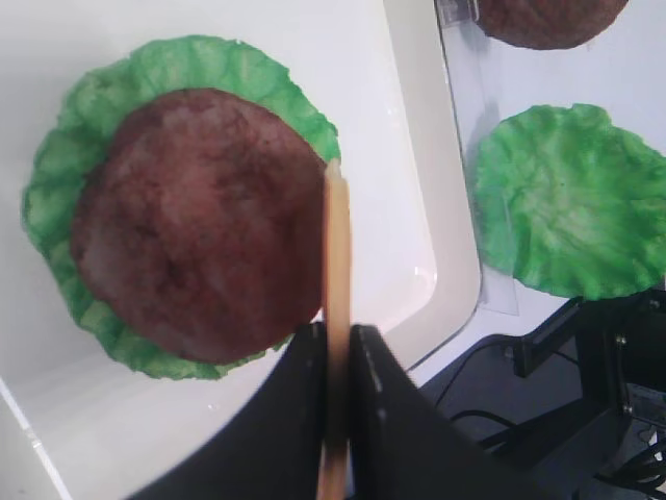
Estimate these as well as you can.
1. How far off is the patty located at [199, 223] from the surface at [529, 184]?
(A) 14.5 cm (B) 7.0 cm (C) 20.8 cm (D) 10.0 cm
C
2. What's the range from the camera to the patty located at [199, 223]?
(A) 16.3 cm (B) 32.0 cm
A
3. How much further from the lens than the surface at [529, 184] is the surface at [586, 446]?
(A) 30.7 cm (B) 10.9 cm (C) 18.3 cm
B
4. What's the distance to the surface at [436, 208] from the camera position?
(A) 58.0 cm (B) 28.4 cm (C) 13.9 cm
B
